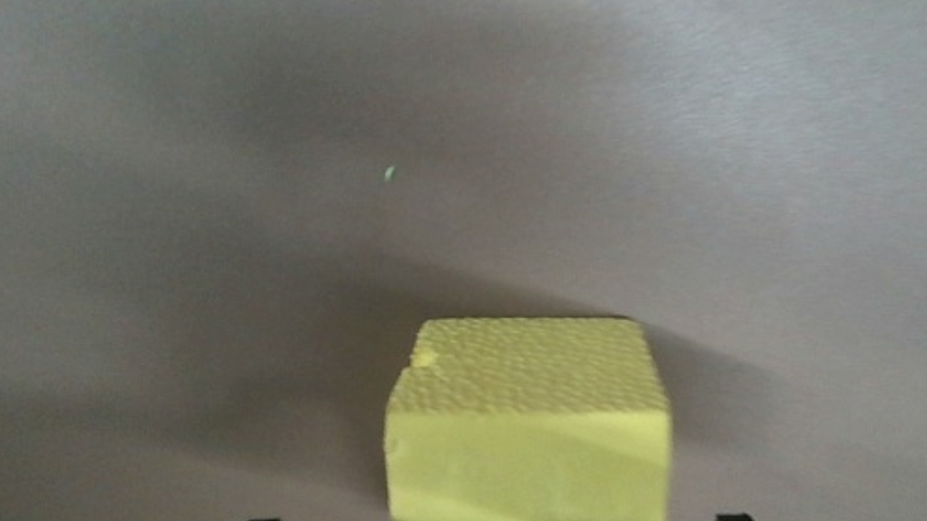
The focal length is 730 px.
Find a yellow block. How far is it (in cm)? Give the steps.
Location: (527, 422)
Edge pixels: (390, 489), (666, 489)
Apparent size = 666 − 390 = 276 px
Physical size ≈ 5.7 cm
Distance = focal length × physical size / apparent size = 730 × 5.7 / 276 = 15.1 cm
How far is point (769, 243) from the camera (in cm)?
19.2
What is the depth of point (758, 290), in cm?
19.6
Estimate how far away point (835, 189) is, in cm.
18.8
